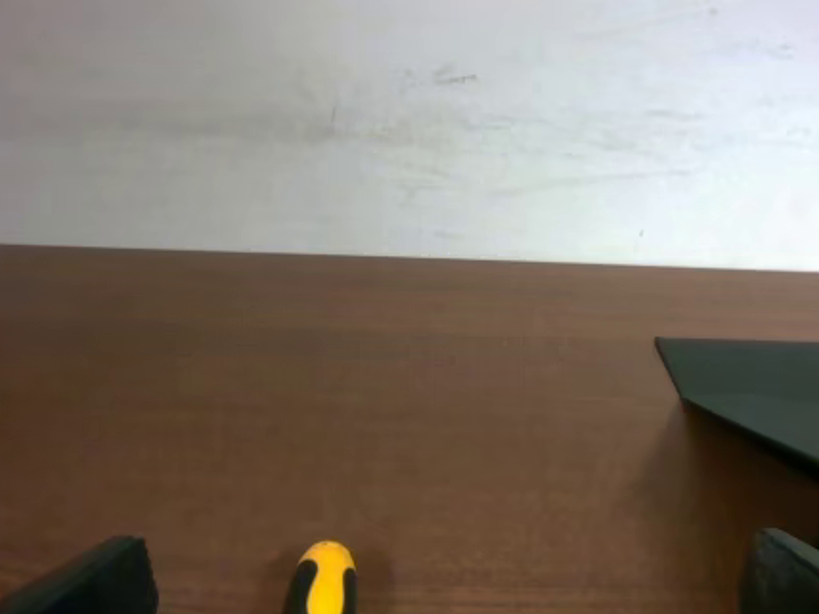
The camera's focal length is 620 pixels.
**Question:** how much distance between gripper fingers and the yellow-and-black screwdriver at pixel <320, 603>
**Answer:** About 17.6 cm.

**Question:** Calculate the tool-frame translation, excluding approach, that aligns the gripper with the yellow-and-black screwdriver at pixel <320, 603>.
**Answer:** Left 5.2 cm and down 13.0 cm.

